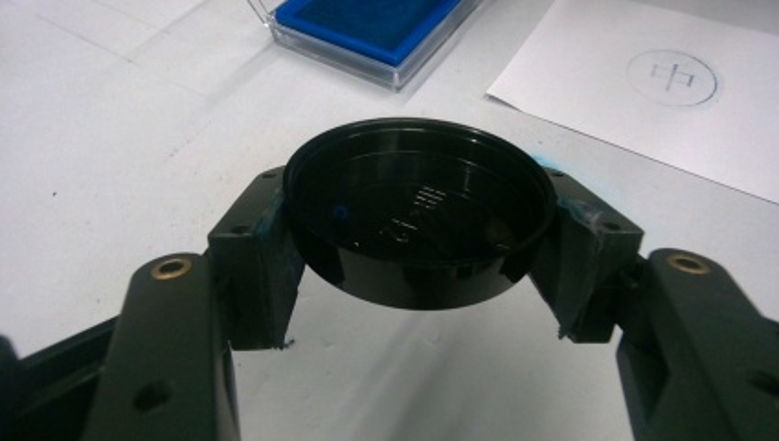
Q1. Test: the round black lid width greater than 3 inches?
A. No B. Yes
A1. A

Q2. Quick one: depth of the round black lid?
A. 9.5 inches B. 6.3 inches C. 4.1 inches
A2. C

